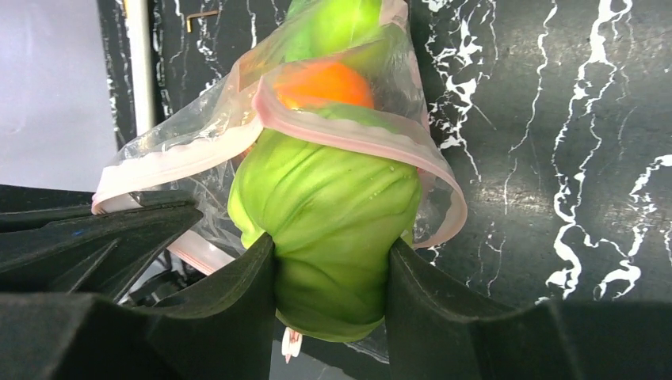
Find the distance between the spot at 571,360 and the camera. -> 1.4 inches
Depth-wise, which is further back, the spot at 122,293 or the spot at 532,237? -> the spot at 532,237
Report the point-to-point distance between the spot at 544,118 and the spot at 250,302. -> 11.8 inches
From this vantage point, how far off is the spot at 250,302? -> 3.5 inches
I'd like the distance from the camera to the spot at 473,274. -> 14.0 inches
